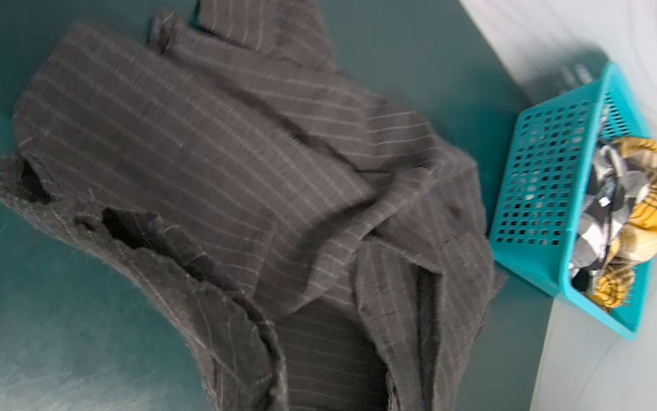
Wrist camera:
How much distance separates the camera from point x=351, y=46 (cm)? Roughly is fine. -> Around 37 cm.
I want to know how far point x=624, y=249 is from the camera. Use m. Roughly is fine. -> Around 0.62 m.
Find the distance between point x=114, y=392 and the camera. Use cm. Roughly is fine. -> Around 23 cm.
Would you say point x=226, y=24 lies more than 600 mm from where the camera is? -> Nope.
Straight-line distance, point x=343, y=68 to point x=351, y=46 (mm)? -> Around 22 mm.
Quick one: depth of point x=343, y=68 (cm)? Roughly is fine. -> Around 36 cm.
